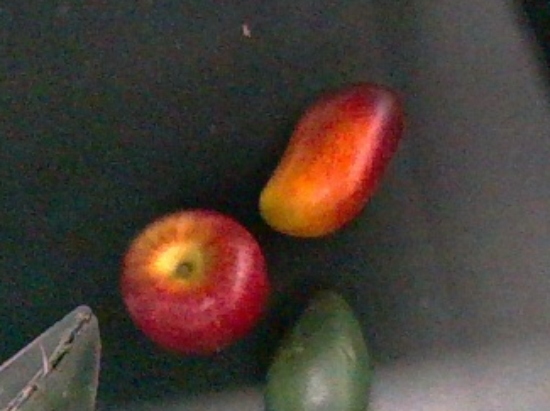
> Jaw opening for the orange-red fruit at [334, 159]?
About 0.062 metres.
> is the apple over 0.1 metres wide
no
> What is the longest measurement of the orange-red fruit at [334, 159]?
I'd put the orange-red fruit at [334, 159] at 0.111 metres.
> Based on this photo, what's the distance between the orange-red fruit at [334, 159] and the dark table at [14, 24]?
They're about 0.310 metres apart.
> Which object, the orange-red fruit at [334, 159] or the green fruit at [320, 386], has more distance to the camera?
Farther: the orange-red fruit
